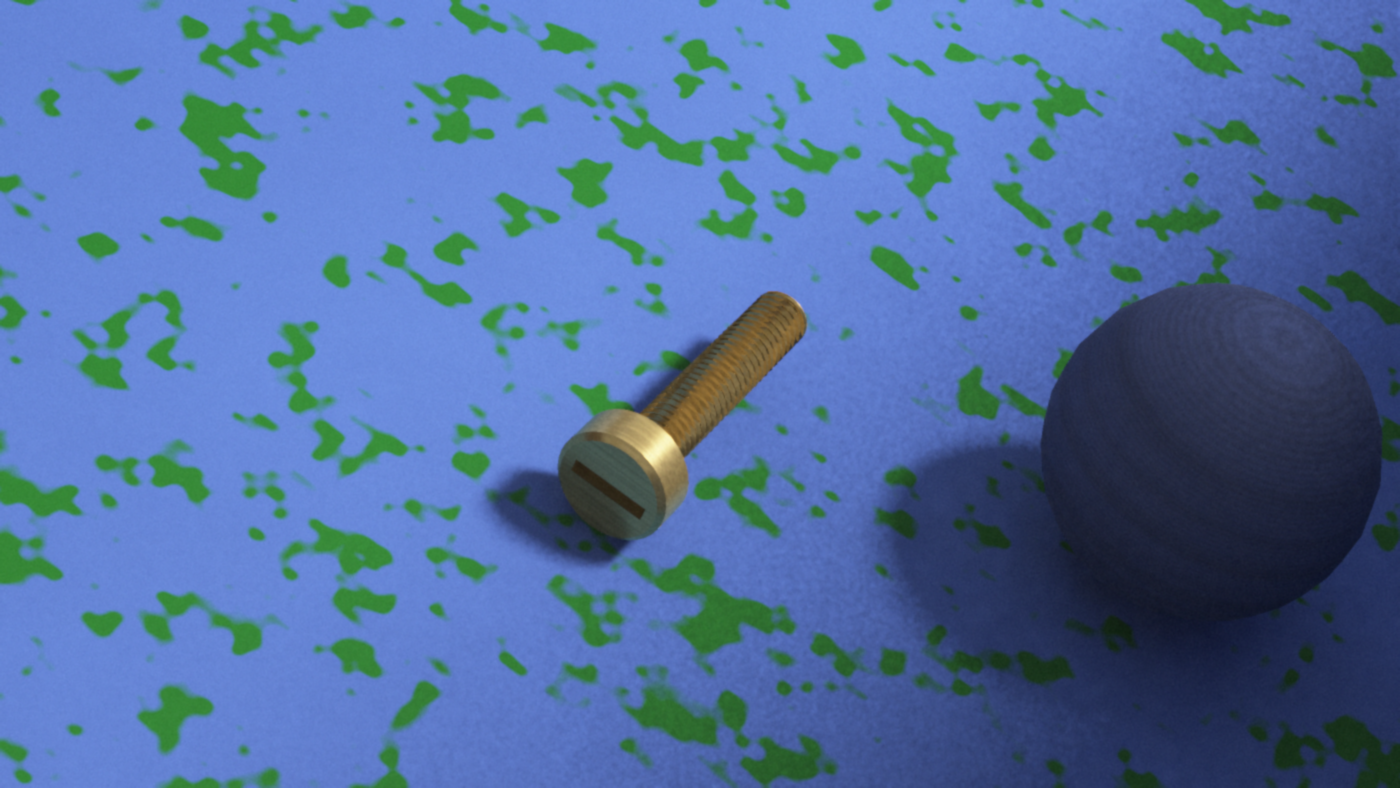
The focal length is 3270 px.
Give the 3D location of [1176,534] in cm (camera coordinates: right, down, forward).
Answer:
(5.8, 1.7, 39.7)

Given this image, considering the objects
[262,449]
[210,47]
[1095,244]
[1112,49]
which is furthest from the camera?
[1112,49]

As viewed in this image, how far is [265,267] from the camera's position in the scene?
0.41m

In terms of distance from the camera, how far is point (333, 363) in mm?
402

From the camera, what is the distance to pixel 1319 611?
43.5 cm

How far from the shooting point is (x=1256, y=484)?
39.4 cm

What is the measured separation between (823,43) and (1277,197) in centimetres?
7.4

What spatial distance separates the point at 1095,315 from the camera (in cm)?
46.0

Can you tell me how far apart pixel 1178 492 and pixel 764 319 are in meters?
0.06

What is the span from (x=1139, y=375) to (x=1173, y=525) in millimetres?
19

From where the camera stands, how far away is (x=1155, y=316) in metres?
0.41

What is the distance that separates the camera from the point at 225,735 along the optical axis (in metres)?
0.36

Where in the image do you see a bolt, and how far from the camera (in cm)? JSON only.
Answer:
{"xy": [650, 448], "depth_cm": 39.0}

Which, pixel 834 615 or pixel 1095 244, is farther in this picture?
pixel 1095 244

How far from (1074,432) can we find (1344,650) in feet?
0.18

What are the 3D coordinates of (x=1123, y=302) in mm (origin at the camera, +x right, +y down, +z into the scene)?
(60, -13, 464)

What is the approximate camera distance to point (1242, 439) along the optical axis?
1.291 feet

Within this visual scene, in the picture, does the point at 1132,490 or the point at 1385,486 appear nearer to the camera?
the point at 1132,490
